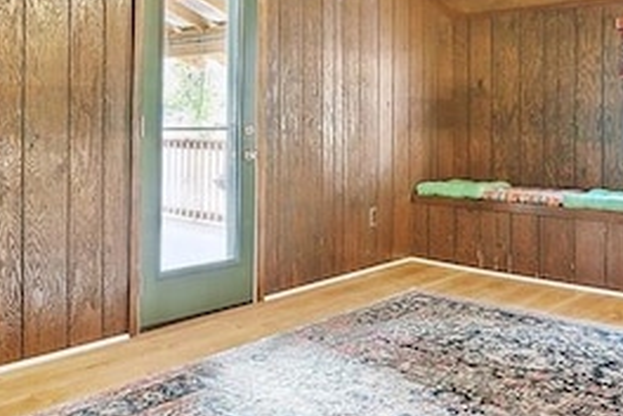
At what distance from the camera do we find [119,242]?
3.58 metres

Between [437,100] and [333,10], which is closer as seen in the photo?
[333,10]

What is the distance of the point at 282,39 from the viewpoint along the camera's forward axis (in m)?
4.41

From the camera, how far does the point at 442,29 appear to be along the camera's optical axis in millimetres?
5935

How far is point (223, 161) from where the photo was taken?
4.38 meters

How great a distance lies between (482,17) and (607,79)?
1.05m

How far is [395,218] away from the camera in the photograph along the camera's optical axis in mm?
5589

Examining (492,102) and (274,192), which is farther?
(492,102)

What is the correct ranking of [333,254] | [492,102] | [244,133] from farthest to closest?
[492,102] → [333,254] → [244,133]

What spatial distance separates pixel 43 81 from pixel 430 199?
3.30 metres

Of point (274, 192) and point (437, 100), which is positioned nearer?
point (274, 192)

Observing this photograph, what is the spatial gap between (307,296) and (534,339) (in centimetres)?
134

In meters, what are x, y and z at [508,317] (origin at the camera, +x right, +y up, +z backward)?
(1.06, -0.58, -4.21)

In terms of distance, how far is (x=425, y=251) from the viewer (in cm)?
574

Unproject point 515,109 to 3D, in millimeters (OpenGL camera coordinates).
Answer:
(1553, 775, -5767)

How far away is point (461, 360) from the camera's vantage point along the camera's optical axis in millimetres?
3478

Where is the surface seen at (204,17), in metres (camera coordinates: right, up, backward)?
(-0.68, 1.20, -4.46)

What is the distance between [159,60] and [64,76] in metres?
0.55

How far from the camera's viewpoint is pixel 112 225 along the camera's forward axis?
3.54m

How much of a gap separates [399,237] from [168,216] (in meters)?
1.81

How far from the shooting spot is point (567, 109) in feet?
18.1

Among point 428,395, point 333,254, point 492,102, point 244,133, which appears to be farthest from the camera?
point 492,102

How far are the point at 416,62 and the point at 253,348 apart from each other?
9.89 feet
